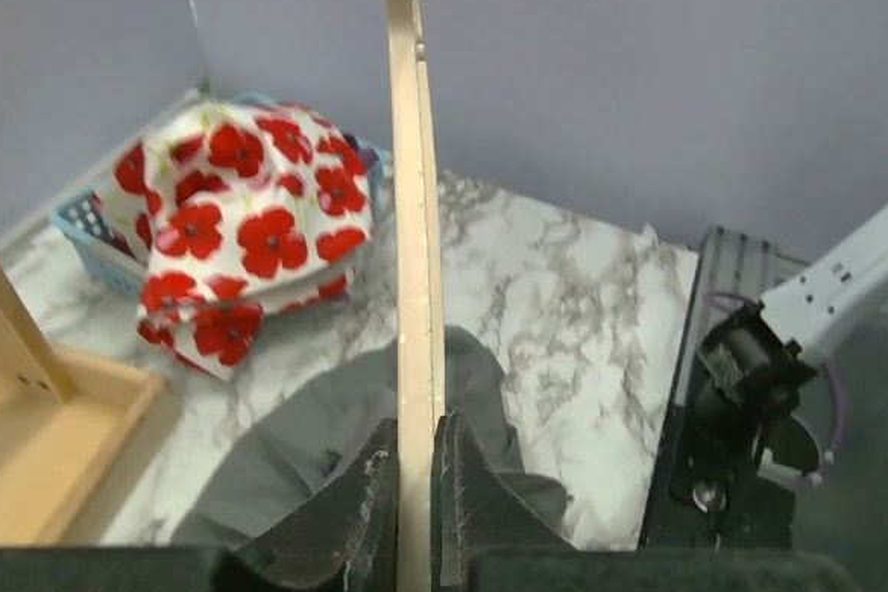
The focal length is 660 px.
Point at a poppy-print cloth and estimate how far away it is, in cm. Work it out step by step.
Position in the image: (231, 198)
Opposite edges: (164, 126), (294, 307)
Size in pixels = √((294 − 164)² + (307 − 126)²) = 223 px
Physical size ≈ 20.0 cm
Distance = focal length × physical size ÷ size in pixels = 660 × 20.0 ÷ 223 = 59.2 cm
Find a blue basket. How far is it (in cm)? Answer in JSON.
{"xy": [79, 220], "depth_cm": 66.4}
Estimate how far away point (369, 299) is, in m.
0.720
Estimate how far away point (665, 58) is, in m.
0.727
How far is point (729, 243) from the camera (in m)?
0.840
